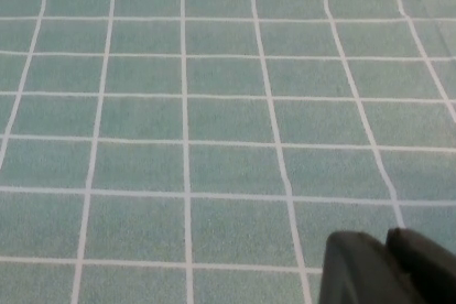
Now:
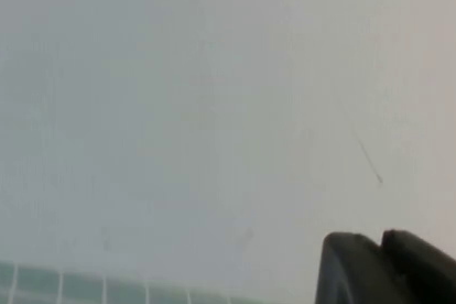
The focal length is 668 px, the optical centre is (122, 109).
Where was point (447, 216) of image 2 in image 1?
out of view
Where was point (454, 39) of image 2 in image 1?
out of view
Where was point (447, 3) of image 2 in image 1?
out of view
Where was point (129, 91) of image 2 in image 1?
out of view
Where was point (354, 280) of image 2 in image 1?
on the gripper
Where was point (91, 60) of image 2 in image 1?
out of view
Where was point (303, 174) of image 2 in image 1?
out of view
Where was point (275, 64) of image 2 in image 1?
out of view
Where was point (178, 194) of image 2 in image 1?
out of view
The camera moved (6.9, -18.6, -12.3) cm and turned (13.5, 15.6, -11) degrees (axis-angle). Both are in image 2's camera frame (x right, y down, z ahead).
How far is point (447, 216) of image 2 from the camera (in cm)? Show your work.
In image 1: out of view, so can't triangulate
Depth by eye ~ 70.8 cm
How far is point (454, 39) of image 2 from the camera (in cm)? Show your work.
In image 1: out of view, so can't triangulate
Depth by eye ~ 60.7 cm
